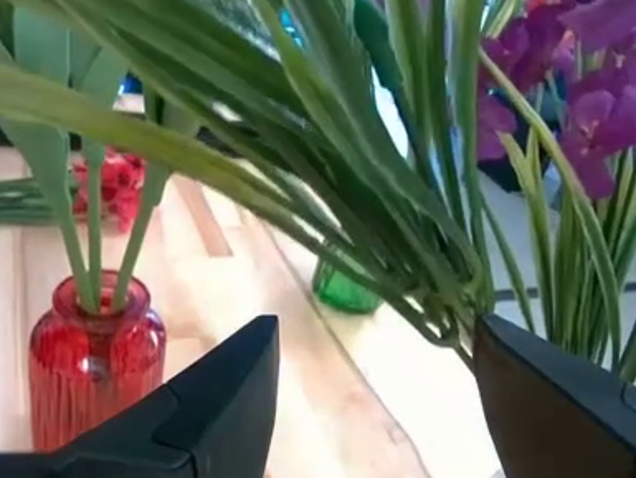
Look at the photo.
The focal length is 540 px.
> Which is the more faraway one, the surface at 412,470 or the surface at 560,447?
The surface at 412,470
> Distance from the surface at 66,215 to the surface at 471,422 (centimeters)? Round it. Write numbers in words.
Thirty-one centimetres
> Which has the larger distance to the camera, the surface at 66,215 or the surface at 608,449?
The surface at 66,215
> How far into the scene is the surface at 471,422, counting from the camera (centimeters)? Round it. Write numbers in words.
Thirty-eight centimetres
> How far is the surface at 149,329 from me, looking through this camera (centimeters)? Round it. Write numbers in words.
Twenty-two centimetres
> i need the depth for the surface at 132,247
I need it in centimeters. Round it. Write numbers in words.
Eighteen centimetres
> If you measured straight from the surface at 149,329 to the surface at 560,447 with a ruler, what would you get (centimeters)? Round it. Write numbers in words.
Eighteen centimetres
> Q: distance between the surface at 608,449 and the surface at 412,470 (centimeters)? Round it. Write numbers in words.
Thirty centimetres
